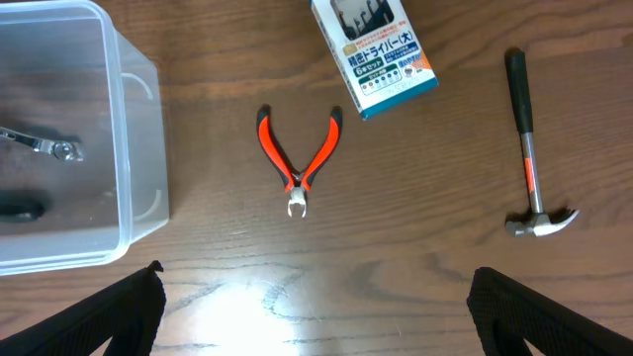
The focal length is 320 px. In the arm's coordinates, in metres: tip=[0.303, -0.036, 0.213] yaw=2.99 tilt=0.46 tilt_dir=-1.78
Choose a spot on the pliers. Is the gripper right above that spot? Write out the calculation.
Pliers: at (298, 182)
Going straight down, the gripper lands at: (308, 218)
Offset right in the picture ≈ -0.009 m
Offset up in the picture ≈ 0.035 m
Picture right, in the arm's axes = (cos(yaw), sin(yaw)) = (cos(2.99), sin(2.99)) = (-0.989, 0.151)
Picture up, in the arm's axes = (-sin(yaw), cos(yaw)) = (-0.151, -0.989)
Move = offset right × picture right + offset up × picture up = -0.009 × (-0.989, 0.151) + 0.035 × (-0.151, -0.989) = (0.004, -0.036) m
New position = tip + move = (0.303, -0.036) + (0.004, -0.036) = (0.307, -0.072) m
Length of the move = √(0.004² + (-0.036)²) = 0.036 m
Lined up (within 0.02 m)? 0.036 ≥ 0.02, so no
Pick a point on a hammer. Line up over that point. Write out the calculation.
Hammer: at (539, 226)
Going straight down, the gripper lands at: (308, 218)
Offset right in the picture ≈ 0.224 m
Offset up in the picture ≈ -0.007 m
Picture right, in the arm's axes = (cos(yaw), sin(yaw)) = (cos(2.99), sin(2.99)) = (-0.989, 0.151)
Picture up, in the arm's axes = (-sin(yaw), cos(yaw)) = (-0.151, -0.989)
Move = offset right × picture right + offset up × picture up = 0.224 × (-0.989, 0.151) + (-0.007) × (-0.151, -0.989) = (-0.220, 0.041) m
New position = tip + move = (0.303, -0.036) + (-0.220, 0.041) = (0.083, 0.005) m
Length of the move = √((-0.220)² + 0.041²) = 0.224 m
Lined up before the move (within 0.02 m)? 0.224 ≥ 0.02, so no
